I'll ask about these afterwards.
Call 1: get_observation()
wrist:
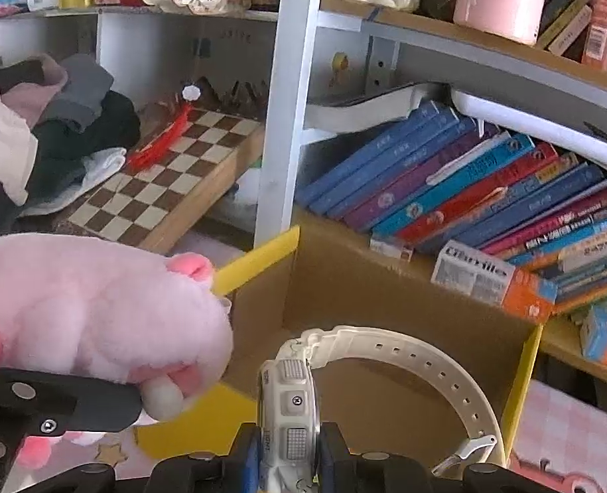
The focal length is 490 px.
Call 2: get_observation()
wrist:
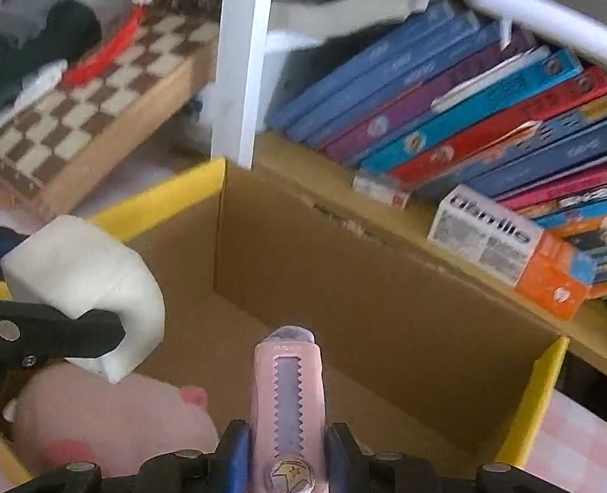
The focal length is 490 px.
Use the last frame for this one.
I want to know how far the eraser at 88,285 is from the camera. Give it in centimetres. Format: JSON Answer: {"value_cm": 13.4}
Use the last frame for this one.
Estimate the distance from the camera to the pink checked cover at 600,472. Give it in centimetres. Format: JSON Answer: {"value_cm": 29.7}
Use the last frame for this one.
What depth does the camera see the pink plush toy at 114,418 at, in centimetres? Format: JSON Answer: {"value_cm": 21.0}
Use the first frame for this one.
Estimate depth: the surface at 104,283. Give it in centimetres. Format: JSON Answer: {"value_cm": 14.8}
